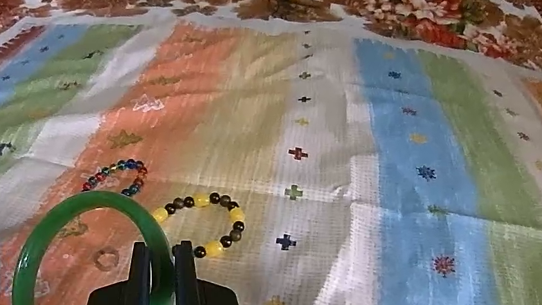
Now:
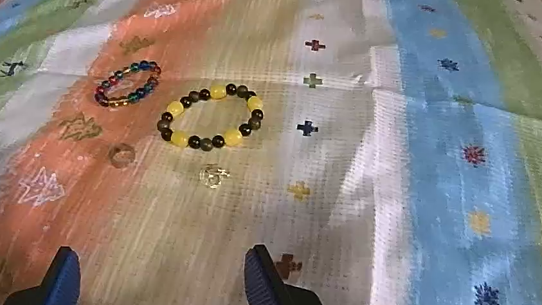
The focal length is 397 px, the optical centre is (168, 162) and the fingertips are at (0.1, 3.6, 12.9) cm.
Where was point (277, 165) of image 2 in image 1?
[255, 279]
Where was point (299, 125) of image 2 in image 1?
[278, 239]
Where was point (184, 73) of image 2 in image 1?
[169, 176]
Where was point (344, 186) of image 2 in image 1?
[318, 302]
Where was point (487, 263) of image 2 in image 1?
out of view
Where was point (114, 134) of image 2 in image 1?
[98, 235]
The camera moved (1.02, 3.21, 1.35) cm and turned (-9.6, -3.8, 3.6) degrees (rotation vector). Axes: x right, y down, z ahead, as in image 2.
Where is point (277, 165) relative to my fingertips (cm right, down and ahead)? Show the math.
In image 1: (255, 279)
Lens distortion: too large to triangulate
Depth by eye ≈ 27.6 cm
Right of the camera ≈ 7.8 cm
Down from the camera ≈ 0.2 cm
Offset = (right, down, depth) - fingertips = (7.8, 0.2, 27.6) - (0.1, 3.6, 12.9) = (7.7, -3.4, 14.7) cm
Is that point where the fingertips would close? no
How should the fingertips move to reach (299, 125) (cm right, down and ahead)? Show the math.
In image 1: (278, 239)
Lens distortion: too large to triangulate
Depth by eye ≈ 29.4 cm
Right of the camera ≈ 10.1 cm
Down from the camera ≈ -2.9 cm
Offset = (right, down, depth) - fingertips = (10.1, -2.9, 29.4) - (0.1, 3.6, 12.9) = (10.0, -6.5, 16.5) cm
Is that point where the fingertips would close? no
